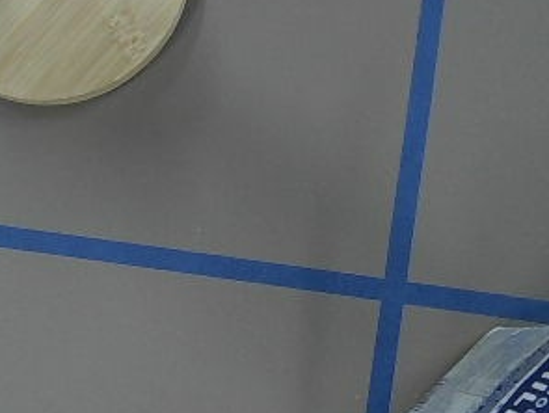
1. What distance separates the spot at (129, 183) from the camera? Answer in a sentence.
I'd estimate 0.387 m.
2. Find the distance between the spot at (43, 328) and the camera. Answer in a sentence.
It's roughly 0.375 m from the lens.
3. how far apart the spot at (207, 250) and the spot at (404, 8)
Tell me briefly.
roughly 0.139 m
4. camera to the spot at (25, 136) distance pls
Answer in a sentence.
It's roughly 0.388 m from the lens.
5. Distance from the spot at (142, 140) to the spot at (129, 183)? Tell me briefly.
Roughly 0.020 m in a straight line.
6. What is the depth value of the spot at (382, 146)? Tell me briefly.
Approximately 0.395 m.
7. Depth estimate for the spot at (207, 250), please. Tell me briefly.
Looks like 0.384 m.
8. how far is the spot at (25, 136) from the spot at (382, 146) in real life
Tell me briefly.
Close to 0.160 m.
